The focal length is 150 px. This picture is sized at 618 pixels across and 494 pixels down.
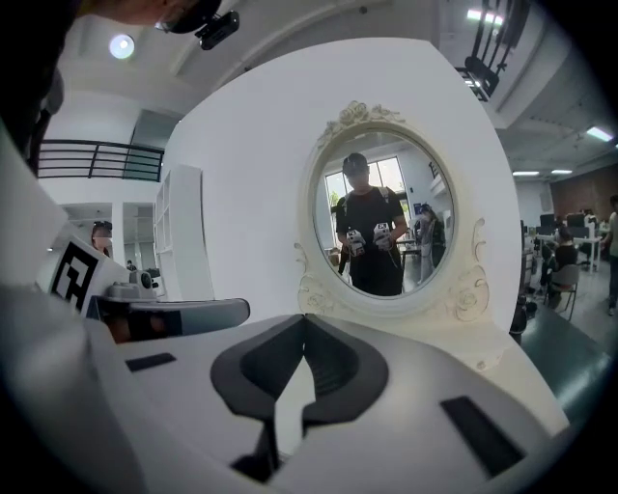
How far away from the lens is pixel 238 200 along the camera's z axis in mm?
698

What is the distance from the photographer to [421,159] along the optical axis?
1.097ft

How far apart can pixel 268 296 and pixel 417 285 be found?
23.52 inches

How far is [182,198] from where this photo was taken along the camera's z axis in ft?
2.77

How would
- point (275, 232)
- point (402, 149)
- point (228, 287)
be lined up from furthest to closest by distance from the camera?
point (228, 287) → point (275, 232) → point (402, 149)

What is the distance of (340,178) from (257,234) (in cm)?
42.4

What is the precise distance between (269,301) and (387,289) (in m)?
0.51

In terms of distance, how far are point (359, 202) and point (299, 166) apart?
25.3cm

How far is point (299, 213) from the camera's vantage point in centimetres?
51.4

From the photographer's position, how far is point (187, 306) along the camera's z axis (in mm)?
87

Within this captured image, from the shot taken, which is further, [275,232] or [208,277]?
[208,277]

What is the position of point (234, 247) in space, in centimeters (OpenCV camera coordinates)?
(-41.1, 1.6, 75.1)

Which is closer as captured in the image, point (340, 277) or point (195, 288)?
point (340, 277)

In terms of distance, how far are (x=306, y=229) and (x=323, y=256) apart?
0.11 m

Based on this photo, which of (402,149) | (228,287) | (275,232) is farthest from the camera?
(228,287)

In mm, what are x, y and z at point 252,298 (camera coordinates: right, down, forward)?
(-298, 285, 715)

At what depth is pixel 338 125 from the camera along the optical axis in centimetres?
40.1

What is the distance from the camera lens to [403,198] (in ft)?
1.26

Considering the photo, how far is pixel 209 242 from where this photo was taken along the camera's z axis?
918 mm

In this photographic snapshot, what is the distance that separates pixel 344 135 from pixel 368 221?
0.989 feet

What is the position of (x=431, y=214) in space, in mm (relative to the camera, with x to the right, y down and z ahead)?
(354, -87, 347)

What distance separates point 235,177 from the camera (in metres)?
0.70

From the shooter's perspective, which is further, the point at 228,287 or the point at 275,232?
the point at 228,287
